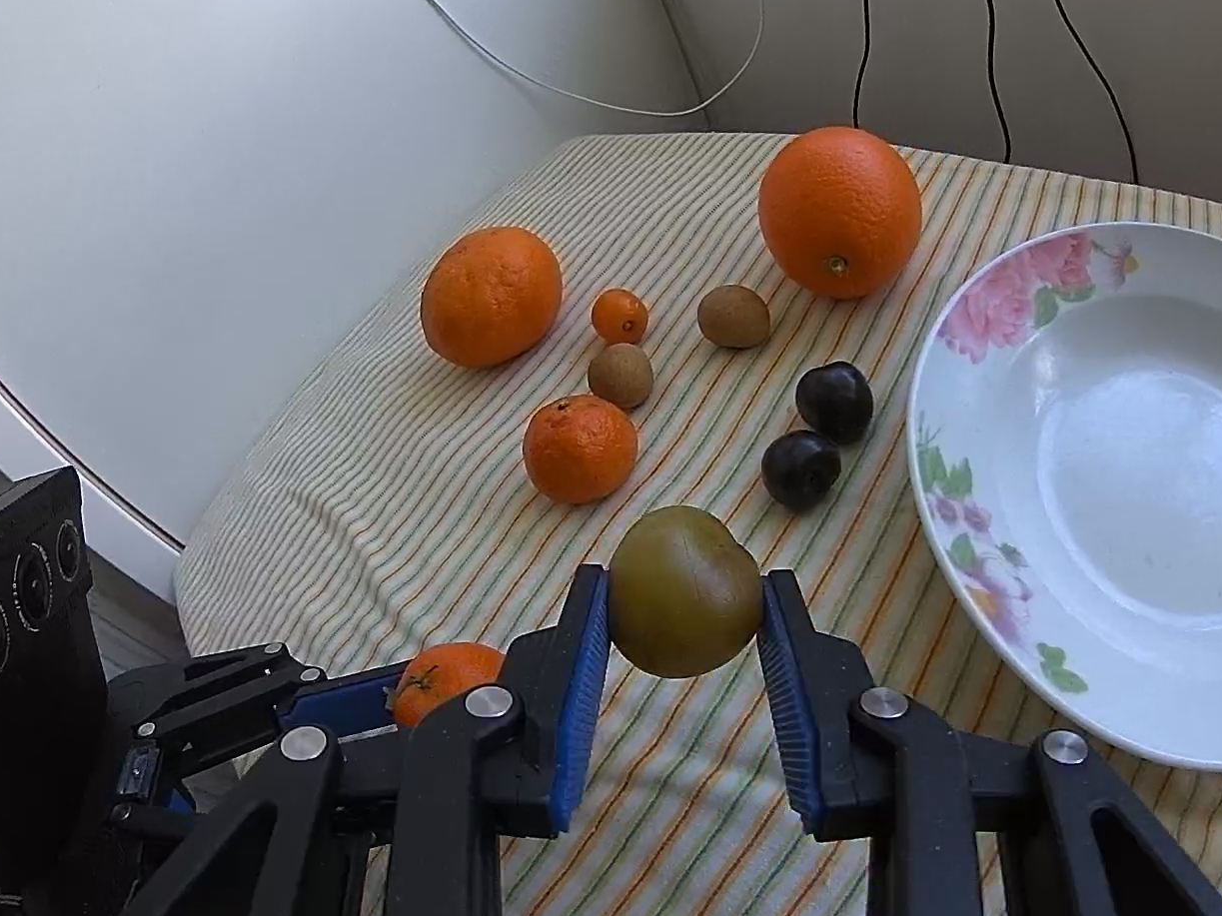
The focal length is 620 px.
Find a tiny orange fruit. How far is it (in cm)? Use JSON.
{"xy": [582, 446], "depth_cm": 19.2}
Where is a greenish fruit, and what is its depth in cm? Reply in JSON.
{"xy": [681, 585], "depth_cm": 10.3}
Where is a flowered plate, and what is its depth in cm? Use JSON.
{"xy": [1170, 477], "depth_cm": 13.6}
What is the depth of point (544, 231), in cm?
36.1
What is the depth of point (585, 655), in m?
0.089
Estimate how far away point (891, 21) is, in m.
0.354
